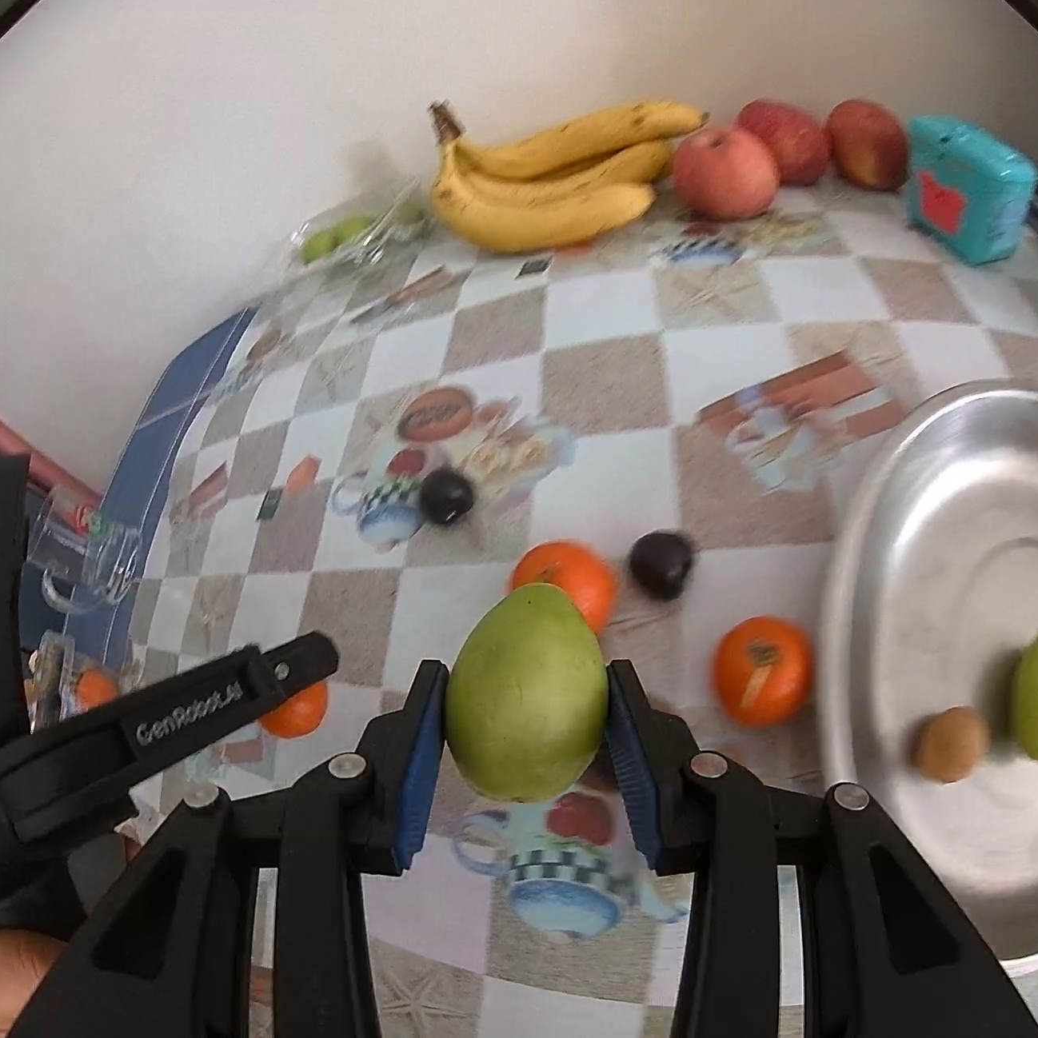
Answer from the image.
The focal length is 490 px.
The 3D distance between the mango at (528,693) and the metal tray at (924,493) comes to 17 cm.
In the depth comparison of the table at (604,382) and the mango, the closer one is the mango.
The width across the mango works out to 4 cm.
